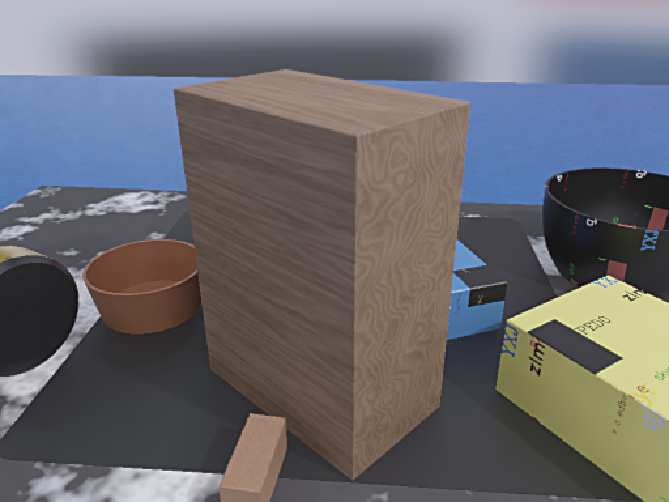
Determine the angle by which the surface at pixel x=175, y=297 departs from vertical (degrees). 10
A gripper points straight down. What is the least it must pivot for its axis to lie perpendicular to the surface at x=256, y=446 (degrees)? 0
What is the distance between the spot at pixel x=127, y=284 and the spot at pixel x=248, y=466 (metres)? 0.255
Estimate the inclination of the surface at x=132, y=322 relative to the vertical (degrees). 11
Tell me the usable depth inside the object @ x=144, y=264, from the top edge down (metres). 0.036
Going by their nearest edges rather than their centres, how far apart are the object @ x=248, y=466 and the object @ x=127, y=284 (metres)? 0.137
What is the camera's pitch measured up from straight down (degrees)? 63
